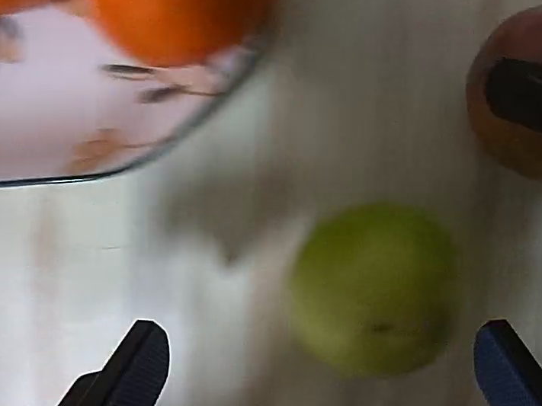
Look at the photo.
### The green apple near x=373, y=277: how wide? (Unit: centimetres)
4.9

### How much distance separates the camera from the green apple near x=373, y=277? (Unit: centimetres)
12.2

